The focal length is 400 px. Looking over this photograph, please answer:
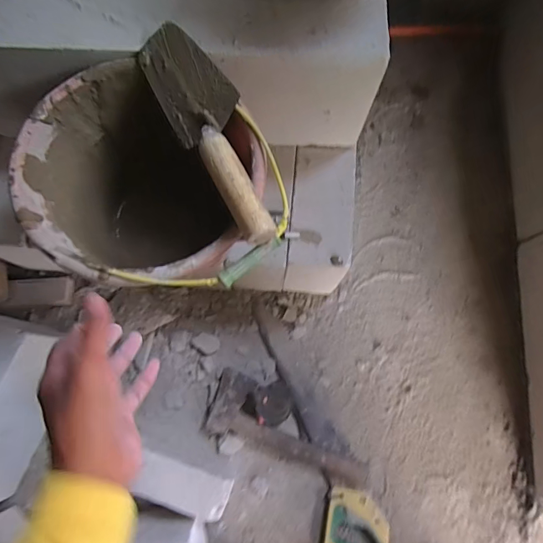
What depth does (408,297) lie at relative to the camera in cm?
81.7

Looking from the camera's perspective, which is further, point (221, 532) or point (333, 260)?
point (221, 532)

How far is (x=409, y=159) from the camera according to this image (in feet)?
2.954

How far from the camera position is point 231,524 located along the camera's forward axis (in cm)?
71.8

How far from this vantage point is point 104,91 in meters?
0.500

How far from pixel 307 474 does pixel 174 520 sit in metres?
0.245

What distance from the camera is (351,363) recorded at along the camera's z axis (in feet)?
2.573

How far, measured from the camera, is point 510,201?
2.847 feet

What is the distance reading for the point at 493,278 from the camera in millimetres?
829

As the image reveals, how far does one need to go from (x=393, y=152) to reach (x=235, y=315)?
0.509m

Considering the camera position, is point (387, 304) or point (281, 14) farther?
point (387, 304)

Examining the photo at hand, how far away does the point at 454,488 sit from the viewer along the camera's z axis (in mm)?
737

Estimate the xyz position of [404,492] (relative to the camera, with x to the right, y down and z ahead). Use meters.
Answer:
(0.244, 0.405, 0.733)

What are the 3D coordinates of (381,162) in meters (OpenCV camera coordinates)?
(0.246, -0.244, 0.896)

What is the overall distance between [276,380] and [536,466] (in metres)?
0.499

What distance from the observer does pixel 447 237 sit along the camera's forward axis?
2.804 ft

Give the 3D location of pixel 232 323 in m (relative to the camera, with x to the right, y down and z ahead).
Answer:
(-0.076, 0.103, 0.788)

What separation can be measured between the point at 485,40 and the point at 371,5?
624 mm

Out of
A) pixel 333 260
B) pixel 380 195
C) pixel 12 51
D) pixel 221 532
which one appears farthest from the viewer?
pixel 380 195

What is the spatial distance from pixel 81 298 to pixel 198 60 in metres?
0.534

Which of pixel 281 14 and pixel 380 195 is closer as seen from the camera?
pixel 281 14

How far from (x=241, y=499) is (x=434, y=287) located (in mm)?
555

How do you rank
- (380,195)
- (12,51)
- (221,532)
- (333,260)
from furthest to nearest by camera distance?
(380,195) → (221,532) → (333,260) → (12,51)
